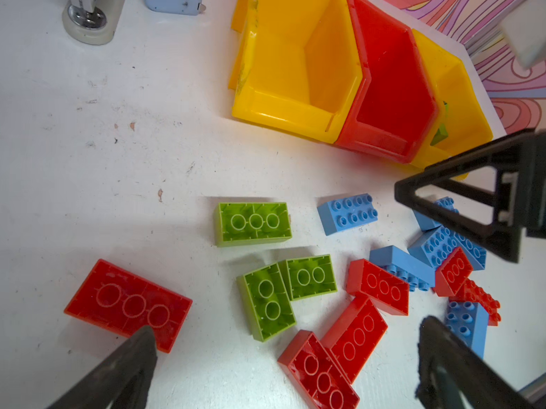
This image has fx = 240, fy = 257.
> Suppose the robot is aiming for the red lego near [116, 300] but is positioned above the green brick near [268, 310] by mistake. To fix this, should it move right or left?
left
> If a cursor that belongs on the red lego near [116, 300] sat on the green brick near [268, 310] instead, which way would it be off, right or left?
right
